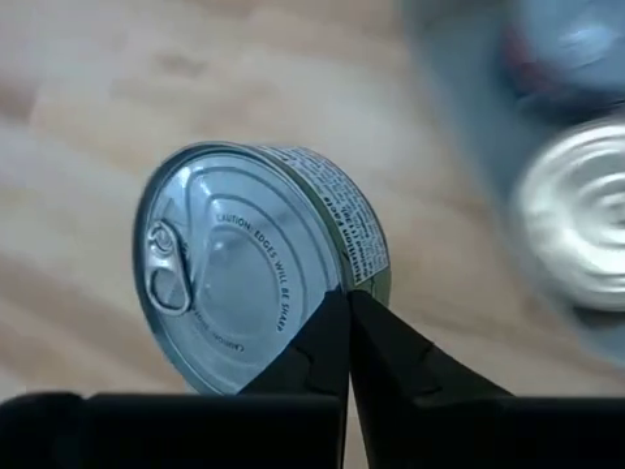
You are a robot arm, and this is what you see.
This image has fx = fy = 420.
### Which is closer: the plain silver lid at 620,214, the surface at 472,125?
The plain silver lid at 620,214.

### In this picture, how far from the camera is the surface at 137,255?
14.3 centimeters.

### How much farther than the surface at 569,86 is the surface at 95,137 from the camera?
12.2 centimeters.

### Depth reading at the surface at 112,41?
30.6 centimeters.

